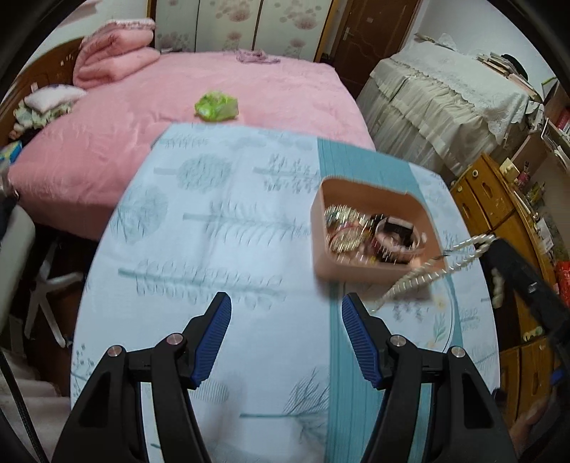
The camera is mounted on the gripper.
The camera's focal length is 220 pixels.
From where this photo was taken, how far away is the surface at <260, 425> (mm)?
149 millimetres.
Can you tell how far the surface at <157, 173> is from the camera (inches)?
11.1 inches.
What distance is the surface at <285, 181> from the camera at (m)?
0.314 metres.
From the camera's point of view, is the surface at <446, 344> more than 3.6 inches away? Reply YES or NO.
YES.
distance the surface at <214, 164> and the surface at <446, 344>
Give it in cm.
43.4 centimetres.
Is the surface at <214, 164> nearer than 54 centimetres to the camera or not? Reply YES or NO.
YES.
